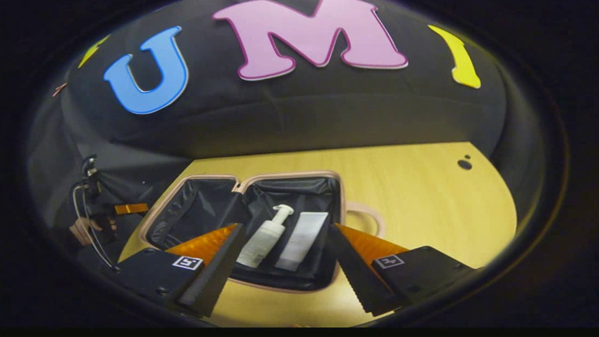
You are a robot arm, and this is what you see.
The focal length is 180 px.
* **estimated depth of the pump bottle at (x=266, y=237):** 29.1 centimetres
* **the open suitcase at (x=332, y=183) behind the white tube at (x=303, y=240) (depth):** 6.2 centimetres
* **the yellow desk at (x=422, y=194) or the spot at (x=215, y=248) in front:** the spot at (x=215, y=248)
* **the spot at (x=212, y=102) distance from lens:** 36.2 centimetres
